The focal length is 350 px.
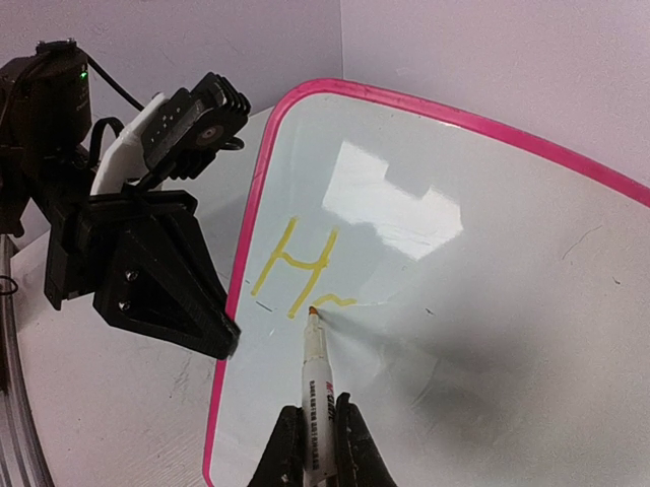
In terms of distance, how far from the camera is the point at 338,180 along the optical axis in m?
0.129

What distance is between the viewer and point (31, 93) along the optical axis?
135 mm

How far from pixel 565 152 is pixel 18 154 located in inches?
10.67

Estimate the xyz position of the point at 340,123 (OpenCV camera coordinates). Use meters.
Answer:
(0.009, -0.045, 0.124)

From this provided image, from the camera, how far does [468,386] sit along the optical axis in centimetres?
11.8

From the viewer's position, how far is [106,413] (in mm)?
278

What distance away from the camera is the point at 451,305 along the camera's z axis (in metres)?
0.118

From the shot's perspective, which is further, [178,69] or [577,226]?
[178,69]

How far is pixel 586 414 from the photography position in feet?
0.315

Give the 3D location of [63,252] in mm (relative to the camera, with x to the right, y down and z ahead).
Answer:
(-122, 4, 138)

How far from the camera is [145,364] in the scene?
0.315m

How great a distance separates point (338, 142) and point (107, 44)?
1.589ft

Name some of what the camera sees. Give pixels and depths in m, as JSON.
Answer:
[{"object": "marker", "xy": [316, 386], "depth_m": 0.098}]

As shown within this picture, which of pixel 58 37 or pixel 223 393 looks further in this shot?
pixel 58 37

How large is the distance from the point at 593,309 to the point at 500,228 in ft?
0.150

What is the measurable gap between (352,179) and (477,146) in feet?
0.152

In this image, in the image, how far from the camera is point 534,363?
105 millimetres

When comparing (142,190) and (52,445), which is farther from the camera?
(52,445)
